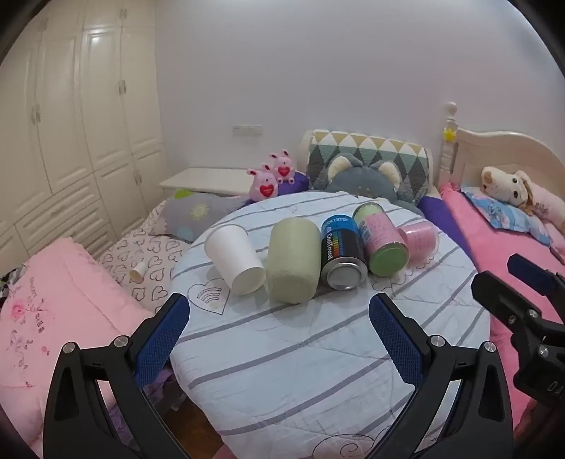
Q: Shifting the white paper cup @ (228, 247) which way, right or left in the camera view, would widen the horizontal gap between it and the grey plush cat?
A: left
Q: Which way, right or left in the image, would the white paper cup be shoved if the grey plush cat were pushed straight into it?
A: left
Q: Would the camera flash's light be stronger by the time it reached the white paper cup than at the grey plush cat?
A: yes
